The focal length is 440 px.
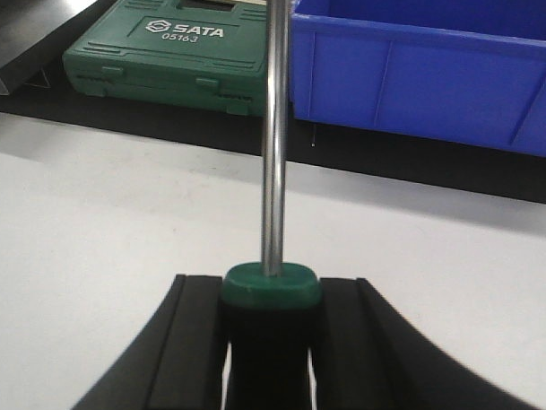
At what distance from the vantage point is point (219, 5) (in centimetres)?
99.6

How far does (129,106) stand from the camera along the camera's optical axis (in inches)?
29.25

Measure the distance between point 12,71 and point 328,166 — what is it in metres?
0.492

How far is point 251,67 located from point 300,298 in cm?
61.6

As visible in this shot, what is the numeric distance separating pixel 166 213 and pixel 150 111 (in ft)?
0.696

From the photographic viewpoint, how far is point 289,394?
109 millimetres

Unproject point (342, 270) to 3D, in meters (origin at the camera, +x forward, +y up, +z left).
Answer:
(0.555, -0.081, -0.086)

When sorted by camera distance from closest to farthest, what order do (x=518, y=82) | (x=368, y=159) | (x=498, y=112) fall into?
(x=518, y=82) → (x=498, y=112) → (x=368, y=159)

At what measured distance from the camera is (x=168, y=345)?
3.50 inches

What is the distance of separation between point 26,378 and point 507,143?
0.660m

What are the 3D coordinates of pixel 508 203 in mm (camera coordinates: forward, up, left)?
(633, 3, -332)

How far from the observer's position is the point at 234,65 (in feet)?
2.236

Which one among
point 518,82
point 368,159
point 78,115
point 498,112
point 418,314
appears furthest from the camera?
point 78,115

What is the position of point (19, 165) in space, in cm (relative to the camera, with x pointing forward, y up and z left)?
(68.7, 6.1, 38.8)

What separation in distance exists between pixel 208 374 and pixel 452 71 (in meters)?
0.587

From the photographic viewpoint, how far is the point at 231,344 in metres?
0.108

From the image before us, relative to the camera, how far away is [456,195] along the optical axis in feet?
2.112

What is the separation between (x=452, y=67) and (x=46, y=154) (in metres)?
0.610

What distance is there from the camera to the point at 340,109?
26.19 inches

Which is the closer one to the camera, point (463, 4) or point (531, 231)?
point (531, 231)

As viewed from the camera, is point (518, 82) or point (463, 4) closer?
point (518, 82)

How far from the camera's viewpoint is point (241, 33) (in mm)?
746

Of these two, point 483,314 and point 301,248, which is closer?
point 483,314
